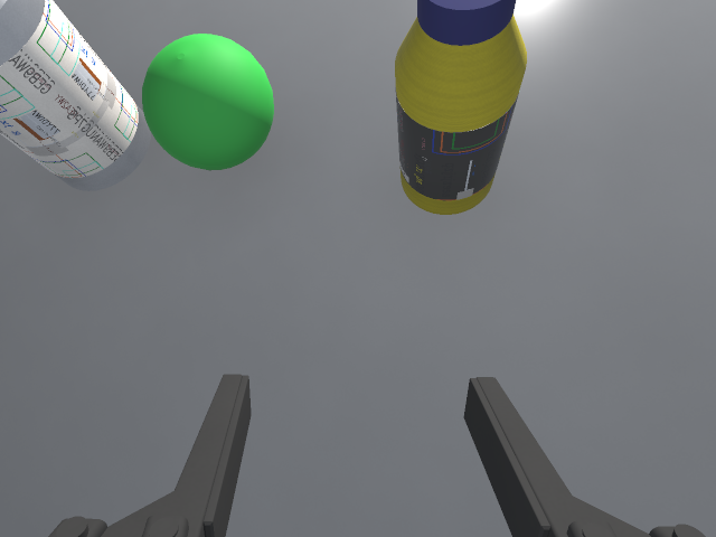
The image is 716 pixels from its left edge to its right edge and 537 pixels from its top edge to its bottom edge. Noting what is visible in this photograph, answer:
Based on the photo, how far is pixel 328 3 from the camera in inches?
11.87

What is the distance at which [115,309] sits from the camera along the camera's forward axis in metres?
0.243

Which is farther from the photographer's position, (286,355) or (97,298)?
(97,298)

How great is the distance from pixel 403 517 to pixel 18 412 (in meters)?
0.197

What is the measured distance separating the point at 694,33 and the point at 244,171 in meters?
0.248

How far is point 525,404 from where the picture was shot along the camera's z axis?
206 mm

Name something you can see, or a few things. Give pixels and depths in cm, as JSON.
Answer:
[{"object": "bottle", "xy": [457, 100], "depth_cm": 16.5}, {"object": "ball", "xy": [207, 102], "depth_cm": 21.0}]

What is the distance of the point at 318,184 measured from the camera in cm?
25.6

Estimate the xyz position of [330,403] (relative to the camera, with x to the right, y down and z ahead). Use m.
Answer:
(-0.013, 0.061, 0.214)

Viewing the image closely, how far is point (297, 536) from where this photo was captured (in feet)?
0.645

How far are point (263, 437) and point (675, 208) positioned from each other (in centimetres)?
21.5

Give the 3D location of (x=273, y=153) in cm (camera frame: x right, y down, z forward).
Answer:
(-4.9, -6.5, 26.6)

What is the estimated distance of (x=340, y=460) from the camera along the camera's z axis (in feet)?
0.674

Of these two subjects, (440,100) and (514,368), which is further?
(514,368)

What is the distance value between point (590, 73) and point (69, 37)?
0.262 metres

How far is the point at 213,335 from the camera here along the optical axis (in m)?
0.232

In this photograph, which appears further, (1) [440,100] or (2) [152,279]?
(2) [152,279]

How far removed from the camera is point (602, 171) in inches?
9.43
